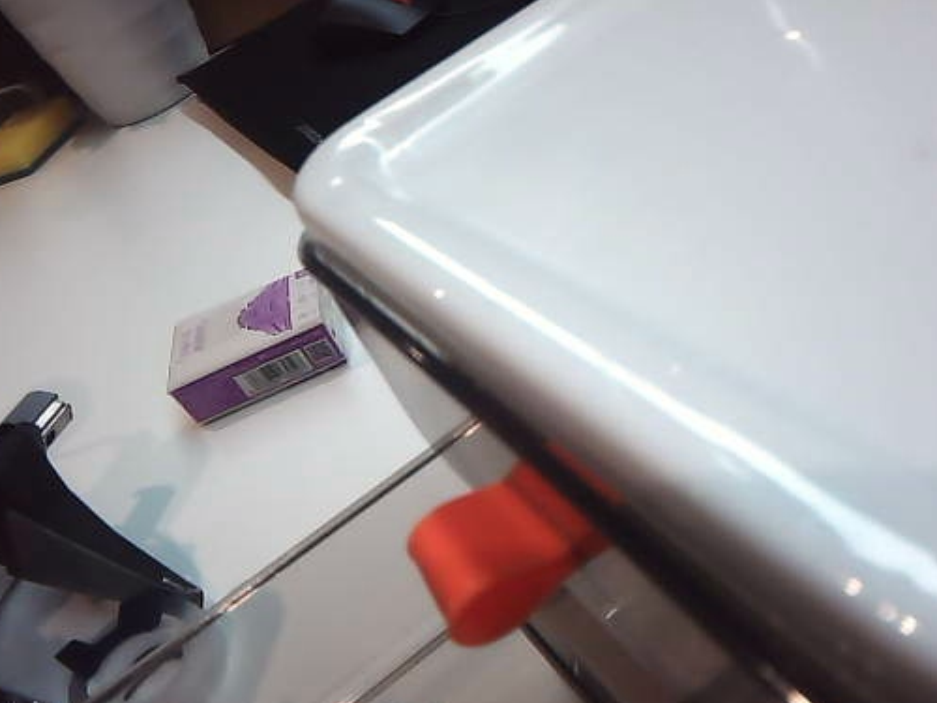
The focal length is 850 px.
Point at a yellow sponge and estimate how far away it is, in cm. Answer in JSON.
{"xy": [4, 139], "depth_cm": 82.3}
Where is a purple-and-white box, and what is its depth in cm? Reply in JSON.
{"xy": [259, 351], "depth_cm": 36.7}
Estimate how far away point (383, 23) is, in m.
0.601
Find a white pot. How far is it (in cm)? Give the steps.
Location: (109, 30)
Opposite edges: (54, 66), (189, 7)
Apparent span = √((189 - 54)² + (66 - 7)²) = 147 px
Actual span ≈ 13.2 cm
Depth = focal length × actual span / apparent span = 850 × 13.2 / 147 = 76.3 cm
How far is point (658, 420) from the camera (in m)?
0.071
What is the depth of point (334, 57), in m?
0.633
